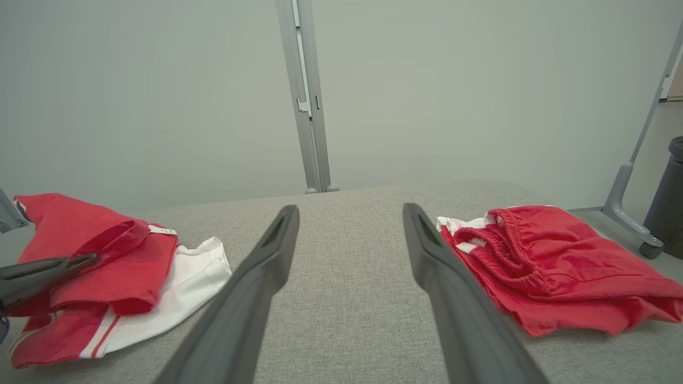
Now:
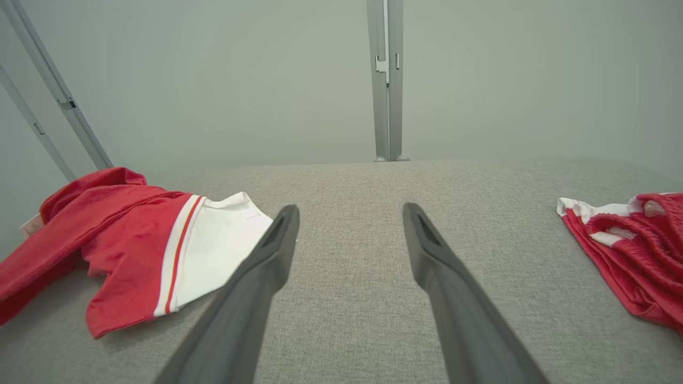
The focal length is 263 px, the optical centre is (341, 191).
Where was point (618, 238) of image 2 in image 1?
[474, 246]
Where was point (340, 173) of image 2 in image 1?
[260, 209]
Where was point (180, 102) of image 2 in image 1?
[98, 143]
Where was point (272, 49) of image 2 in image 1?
[196, 91]
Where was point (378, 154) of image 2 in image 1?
[308, 186]
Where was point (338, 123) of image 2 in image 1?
[268, 159]
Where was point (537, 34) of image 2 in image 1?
[430, 80]
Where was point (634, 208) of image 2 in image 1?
[488, 221]
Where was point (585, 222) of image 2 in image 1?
[452, 235]
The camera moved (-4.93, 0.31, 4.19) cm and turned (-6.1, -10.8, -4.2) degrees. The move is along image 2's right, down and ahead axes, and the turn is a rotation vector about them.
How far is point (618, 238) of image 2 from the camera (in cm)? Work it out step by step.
Same point in image 1: (474, 246)
Lens distortion: too large to triangulate
Depth by eye ≈ 22.1 cm
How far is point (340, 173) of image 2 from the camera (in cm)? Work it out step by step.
Same point in image 1: (260, 209)
Lens distortion: small
Corrected for the turn = (260, 209) rotated by (6.1, 10.8, 4.2) degrees = (312, 177)
Shift in x = 312 - 340 = -28 px
Pixels from centre = 312 - 341 = -29 px
Depth = (focal length × move right - pixels from centre × move ahead) / shift = (263 × (-4.93) - (-29) × 4.19) / (-28) = (-1296.59 - (-121.51)) / (-28) = -1175.08 / (-28) = 42.0 cm
